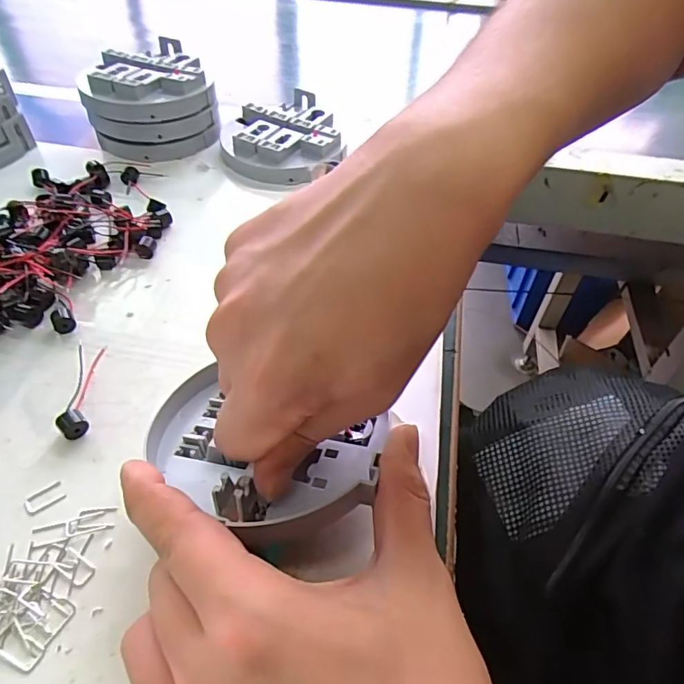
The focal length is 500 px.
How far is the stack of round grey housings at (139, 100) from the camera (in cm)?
41.2
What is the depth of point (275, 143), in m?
0.399
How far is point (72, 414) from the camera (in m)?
0.251
